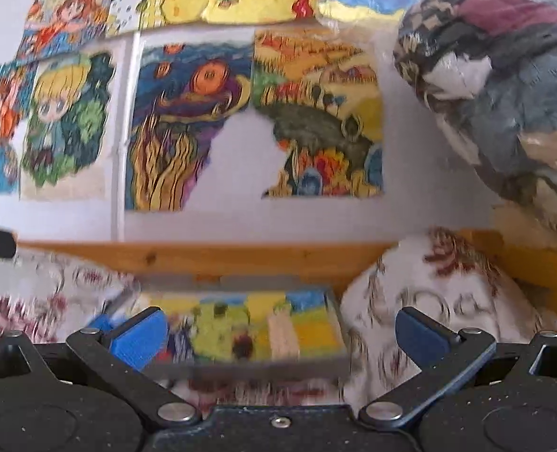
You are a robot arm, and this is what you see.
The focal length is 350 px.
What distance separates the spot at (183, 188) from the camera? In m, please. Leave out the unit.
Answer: 0.701
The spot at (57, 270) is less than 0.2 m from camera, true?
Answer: Nope
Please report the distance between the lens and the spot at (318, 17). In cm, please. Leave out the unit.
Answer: 63.9
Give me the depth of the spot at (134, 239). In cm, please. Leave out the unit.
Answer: 70.5
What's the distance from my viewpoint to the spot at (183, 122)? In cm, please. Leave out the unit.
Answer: 69.8
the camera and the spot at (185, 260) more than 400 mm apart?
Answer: Yep
